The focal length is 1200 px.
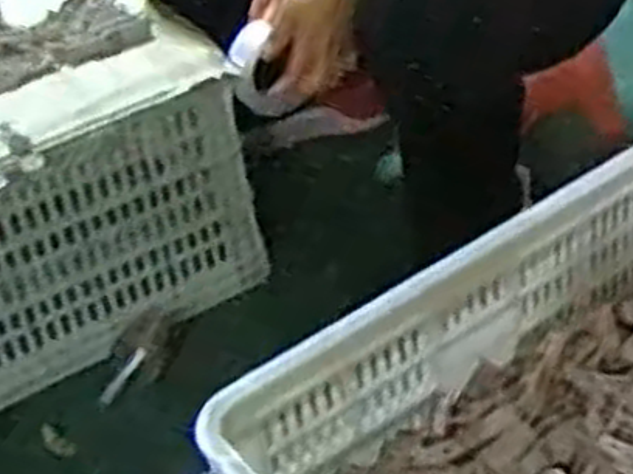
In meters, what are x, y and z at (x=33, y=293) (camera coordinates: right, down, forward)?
(-0.313, 0.062, 1.345)

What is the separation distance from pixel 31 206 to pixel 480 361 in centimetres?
53.5

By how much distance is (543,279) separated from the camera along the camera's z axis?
1.003 m

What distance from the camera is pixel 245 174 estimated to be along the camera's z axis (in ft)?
4.606

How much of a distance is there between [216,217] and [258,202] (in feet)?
0.178

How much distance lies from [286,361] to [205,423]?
0.085 m

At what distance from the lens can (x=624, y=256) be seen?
101.0cm

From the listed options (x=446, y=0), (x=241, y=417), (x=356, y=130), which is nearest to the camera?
(x=241, y=417)

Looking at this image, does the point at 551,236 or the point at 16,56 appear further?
the point at 16,56

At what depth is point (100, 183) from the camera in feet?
4.308

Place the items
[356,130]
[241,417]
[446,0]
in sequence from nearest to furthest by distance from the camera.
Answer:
[241,417], [446,0], [356,130]

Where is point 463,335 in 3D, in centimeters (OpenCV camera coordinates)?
(12.2, 8.2, 99.0)

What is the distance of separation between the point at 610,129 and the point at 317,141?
357 millimetres

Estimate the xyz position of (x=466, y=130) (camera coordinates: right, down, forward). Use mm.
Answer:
(177, -126, 1403)

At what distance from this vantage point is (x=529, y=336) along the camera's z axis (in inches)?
39.73

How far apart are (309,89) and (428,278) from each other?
40.4cm

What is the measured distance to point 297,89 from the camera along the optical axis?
129.1cm

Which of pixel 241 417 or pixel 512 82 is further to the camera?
pixel 512 82

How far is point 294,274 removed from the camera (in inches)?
58.52

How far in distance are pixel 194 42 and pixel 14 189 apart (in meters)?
0.286

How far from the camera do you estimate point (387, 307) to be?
0.941 m

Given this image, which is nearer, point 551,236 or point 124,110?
point 551,236

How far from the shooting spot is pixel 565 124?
4.624ft
